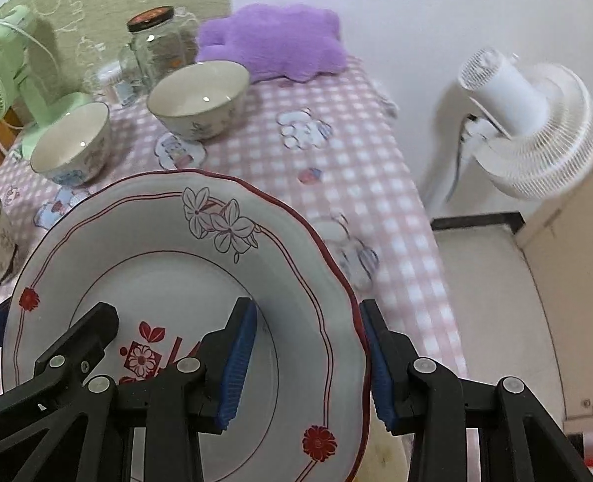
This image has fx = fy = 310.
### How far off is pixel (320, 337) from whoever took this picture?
101 mm

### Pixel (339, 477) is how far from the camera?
74 mm

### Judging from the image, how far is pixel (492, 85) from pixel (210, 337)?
487 mm

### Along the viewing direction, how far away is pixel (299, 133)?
356 mm

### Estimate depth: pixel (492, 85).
345 mm

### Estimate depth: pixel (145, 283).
136 mm

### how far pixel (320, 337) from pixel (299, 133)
303 mm

